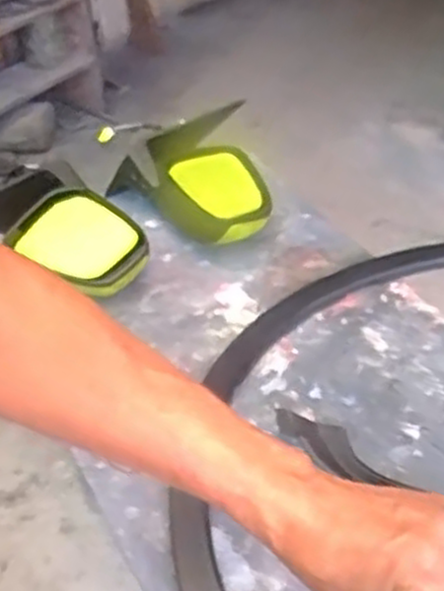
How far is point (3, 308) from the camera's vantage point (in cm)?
41.2

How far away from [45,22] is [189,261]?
1.528 metres

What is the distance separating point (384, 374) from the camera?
3.269ft

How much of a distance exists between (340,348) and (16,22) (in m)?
1.699

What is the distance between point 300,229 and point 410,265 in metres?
0.195

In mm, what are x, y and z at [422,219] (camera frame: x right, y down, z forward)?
(594, -225, 2282)

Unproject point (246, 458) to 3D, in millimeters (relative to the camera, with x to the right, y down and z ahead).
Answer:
(13, 89, 420)

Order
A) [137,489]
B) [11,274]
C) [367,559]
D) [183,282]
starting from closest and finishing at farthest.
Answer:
1. [367,559]
2. [11,274]
3. [137,489]
4. [183,282]

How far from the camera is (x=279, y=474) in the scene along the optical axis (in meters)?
0.420

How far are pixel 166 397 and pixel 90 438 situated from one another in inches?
1.81

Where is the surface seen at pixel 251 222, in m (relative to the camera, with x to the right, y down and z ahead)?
(0.043, -0.107, 1.137)

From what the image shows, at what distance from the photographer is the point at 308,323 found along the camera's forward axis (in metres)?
1.081

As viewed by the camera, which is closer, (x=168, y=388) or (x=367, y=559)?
(x=367, y=559)

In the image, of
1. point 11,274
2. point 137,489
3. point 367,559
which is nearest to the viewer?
point 367,559

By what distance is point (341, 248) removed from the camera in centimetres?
120.7

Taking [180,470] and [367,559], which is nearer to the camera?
[367,559]

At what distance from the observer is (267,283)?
1158 millimetres

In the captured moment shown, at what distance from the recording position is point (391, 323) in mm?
1072

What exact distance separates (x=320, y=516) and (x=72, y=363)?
0.154 m

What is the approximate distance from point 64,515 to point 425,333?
86.4 centimetres

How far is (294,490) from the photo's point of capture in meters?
0.415

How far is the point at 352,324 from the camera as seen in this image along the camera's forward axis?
3.523ft

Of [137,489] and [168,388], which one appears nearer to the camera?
[168,388]
